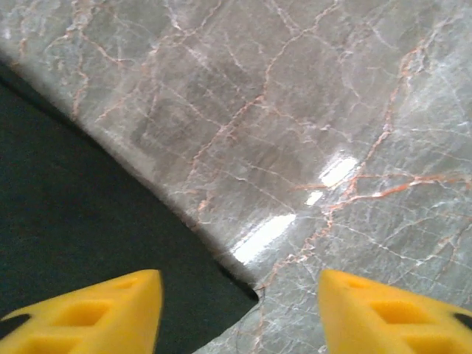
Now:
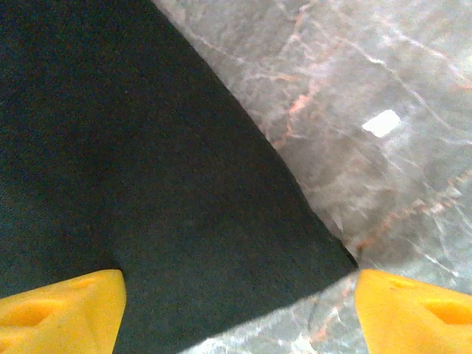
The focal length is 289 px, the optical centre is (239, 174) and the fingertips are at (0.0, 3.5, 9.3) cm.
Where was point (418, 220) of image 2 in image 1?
[294, 267]
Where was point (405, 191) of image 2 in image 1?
[280, 249]
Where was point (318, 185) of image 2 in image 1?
[225, 250]
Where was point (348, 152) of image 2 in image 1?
[238, 229]
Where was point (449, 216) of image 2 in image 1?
[312, 262]
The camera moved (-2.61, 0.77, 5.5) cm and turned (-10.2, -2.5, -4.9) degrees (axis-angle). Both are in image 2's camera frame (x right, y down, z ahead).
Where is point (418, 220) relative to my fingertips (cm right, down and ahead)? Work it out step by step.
Same point in image 1: (294, 267)
Lens distortion: small
Corrected for the turn = (294, 267) rotated by (10.2, 2.5, 4.9) degrees = (299, 218)
Disparity in x = 299 - 418 = -119 px
Pixels from centre = 299 - 239 = 60 px
Depth = (focal length × move right - pixels from centre × move ahead) / disparity = (289 × (-2.61) - 60 × 5.5) / (-119) = (-754.29 - 330) / (-119) = -1084.29 / (-119) = 9.1 cm
Right of the camera = (x - centre x) × depth / focal length = (418 - 239) × 9.1 / 289 = 5.6 cm
Down from the camera = (y - centre y) × depth / focal length = (220 - 174) × 9.1 / 289 = 1.4 cm
From the fingertips = (right, down, depth) - fingertips = (5.6, 1.4, 9.1) - (0.0, 3.5, 9.3) = (5.6, -2.1, -0.2) cm
If I closed now, would that point be between the fingertips? no
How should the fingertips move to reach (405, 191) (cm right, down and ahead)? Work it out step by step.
Same point in image 1: (280, 249)
Lens distortion: small
Corrected for the turn = (280, 249) rotated by (10.2, 2.5, 4.9) degrees = (287, 200)
Disparity in x = 287 - 405 = -118 px
Pixels from centre = 287 - 239 = 48 px
Depth = (focal length × move right - pixels from centre × move ahead) / disparity = (289 × (-2.61) - 48 × 5.5) / (-118) = (-754.29 - 264) / (-118) = -1018.29 / (-118) = 8.6 cm
Right of the camera = (x - centre x) × depth / focal length = (405 - 239) × 8.6 / 289 = 4.9 cm
Down from the camera = (y - centre y) × depth / focal length = (191 - 174) × 8.6 / 289 = 0.5 cm
From the fingertips = (right, down, depth) - fingertips = (4.9, 0.5, 8.6) - (0.0, 3.5, 9.3) = (4.9, -3.0, -0.7) cm
If I closed now, would that point be between the fingertips? no
